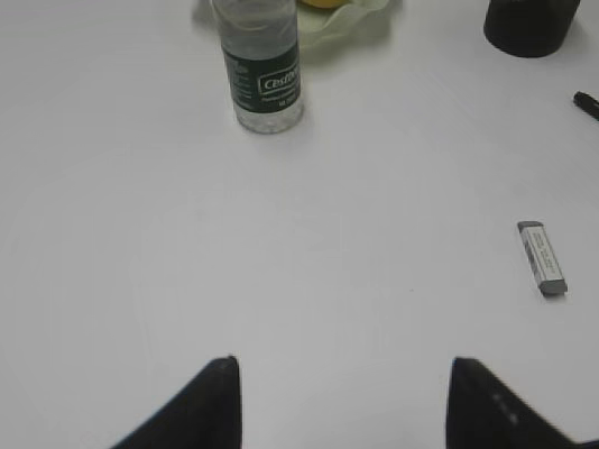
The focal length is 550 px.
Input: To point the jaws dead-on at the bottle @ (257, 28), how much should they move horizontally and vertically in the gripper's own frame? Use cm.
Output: Correction is 5.6 centimeters left and 8.1 centimeters up.
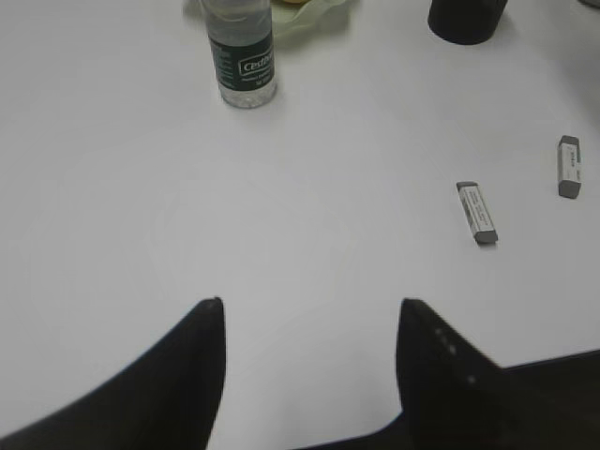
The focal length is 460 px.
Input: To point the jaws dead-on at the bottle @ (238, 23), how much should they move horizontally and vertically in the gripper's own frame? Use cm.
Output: Correction is 5.6 centimeters left and 8.1 centimeters up.
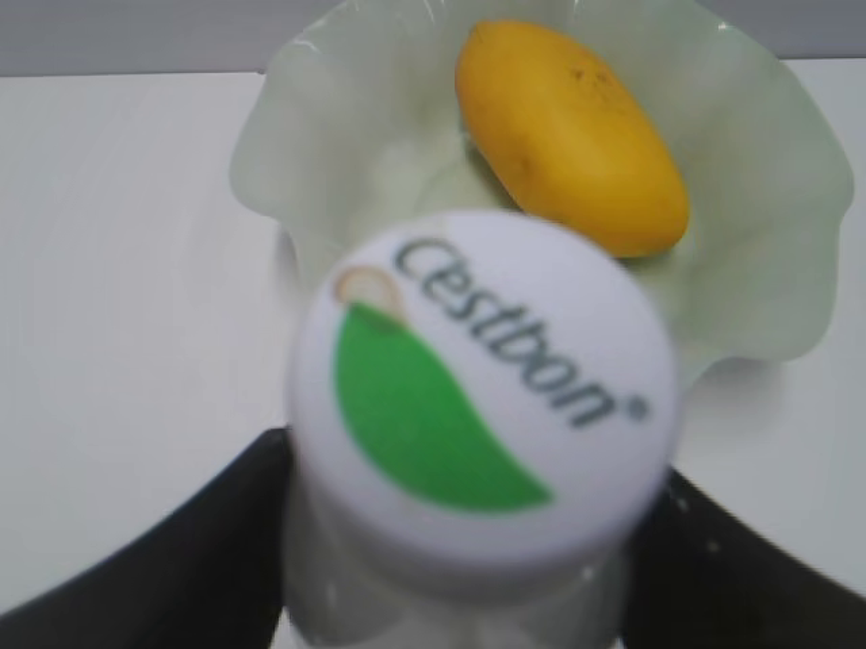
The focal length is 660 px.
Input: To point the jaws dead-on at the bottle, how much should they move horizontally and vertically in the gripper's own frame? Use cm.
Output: Correction is 0.7 centimeters right and 3.5 centimeters up.
